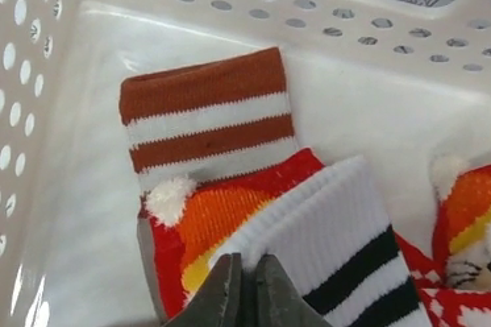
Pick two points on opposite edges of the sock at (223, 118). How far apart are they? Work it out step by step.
Physical size ≈ 6.5 cm
Opposite edges: (129, 138), (289, 104)
Apparent size = sqrt((289 - 129)^2 + (138 - 104)^2) = 164 px
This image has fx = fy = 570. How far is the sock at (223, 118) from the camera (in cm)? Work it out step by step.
Depth = focal length * physical size / apparent size = 570 * 6.5 / 164 = 22.6 cm
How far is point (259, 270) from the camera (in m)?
0.132
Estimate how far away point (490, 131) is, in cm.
24.7
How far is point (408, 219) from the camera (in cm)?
23.8
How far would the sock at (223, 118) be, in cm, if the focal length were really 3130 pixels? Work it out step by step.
Depth = focal length * physical size / apparent size = 3130 * 6.5 / 164 = 124.1 cm
